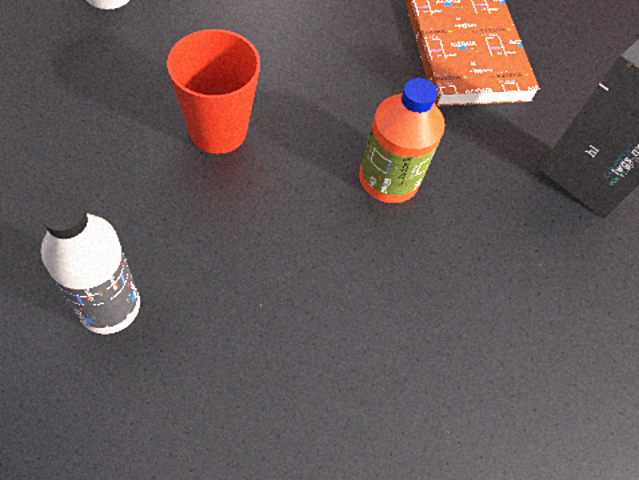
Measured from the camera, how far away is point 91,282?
0.47 m

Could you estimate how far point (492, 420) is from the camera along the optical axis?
571mm

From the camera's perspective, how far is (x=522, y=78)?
751mm

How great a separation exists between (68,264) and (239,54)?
0.30 meters

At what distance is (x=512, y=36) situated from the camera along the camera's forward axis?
783mm

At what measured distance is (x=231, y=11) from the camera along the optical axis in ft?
2.58

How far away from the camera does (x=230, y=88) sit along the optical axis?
0.68 meters

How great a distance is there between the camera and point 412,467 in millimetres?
543

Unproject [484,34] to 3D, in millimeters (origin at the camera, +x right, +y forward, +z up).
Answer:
(202, 781, 254)

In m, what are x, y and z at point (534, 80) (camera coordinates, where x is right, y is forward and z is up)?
(0.251, 0.751, 0.188)

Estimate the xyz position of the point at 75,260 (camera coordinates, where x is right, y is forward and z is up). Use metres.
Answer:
(-0.183, 0.455, -0.015)

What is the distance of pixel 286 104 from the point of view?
2.370 ft

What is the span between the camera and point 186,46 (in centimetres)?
61.8
